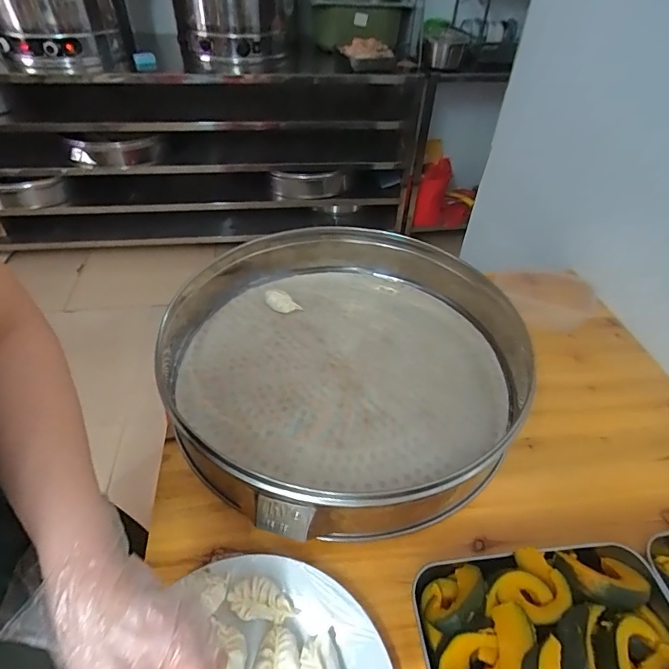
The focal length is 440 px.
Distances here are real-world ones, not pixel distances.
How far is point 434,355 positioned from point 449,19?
1.587m

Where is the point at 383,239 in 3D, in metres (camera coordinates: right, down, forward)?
(0.090, -0.173, 0.801)

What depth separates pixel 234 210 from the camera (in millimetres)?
2220

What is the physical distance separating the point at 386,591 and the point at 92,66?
2.094 meters

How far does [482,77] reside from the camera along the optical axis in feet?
5.204

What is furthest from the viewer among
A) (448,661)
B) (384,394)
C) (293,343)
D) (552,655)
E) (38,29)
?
(38,29)

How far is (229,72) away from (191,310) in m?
1.522

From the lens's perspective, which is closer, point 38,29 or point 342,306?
point 342,306

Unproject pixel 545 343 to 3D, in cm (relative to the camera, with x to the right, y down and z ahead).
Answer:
(36.1, 1.5, 74.9)

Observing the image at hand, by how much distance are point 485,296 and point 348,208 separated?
1.488 meters

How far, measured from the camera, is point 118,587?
0.962ft

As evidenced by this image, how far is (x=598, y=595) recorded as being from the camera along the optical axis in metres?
0.411

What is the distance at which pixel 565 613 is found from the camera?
1.269 ft

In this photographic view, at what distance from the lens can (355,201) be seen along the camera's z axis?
209.5cm

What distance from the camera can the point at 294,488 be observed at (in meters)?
0.436

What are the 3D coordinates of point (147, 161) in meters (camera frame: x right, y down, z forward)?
(-0.805, -0.743, 1.885)

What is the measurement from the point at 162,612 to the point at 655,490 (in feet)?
1.886

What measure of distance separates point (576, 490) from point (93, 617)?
0.535 meters

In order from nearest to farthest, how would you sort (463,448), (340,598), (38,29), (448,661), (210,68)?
(448,661) → (340,598) → (463,448) → (38,29) → (210,68)

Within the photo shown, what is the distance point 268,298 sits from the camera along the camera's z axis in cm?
76.8

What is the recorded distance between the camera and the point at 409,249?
79.1cm

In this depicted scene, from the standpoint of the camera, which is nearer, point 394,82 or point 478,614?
point 478,614

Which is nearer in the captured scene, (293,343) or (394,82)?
(293,343)
